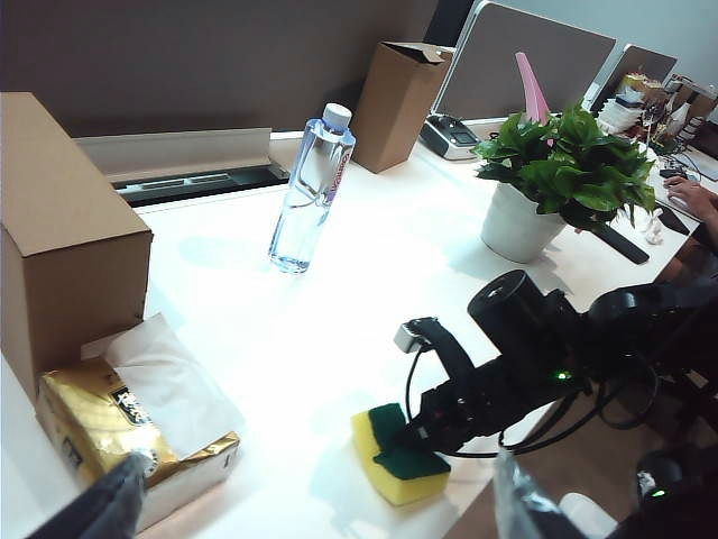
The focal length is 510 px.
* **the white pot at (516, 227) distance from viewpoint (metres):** 0.916
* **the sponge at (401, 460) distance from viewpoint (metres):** 0.490
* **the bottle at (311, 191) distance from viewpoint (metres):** 0.632
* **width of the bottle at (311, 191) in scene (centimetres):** 6.0
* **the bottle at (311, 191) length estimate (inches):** 9.2
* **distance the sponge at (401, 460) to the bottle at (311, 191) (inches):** 13.0
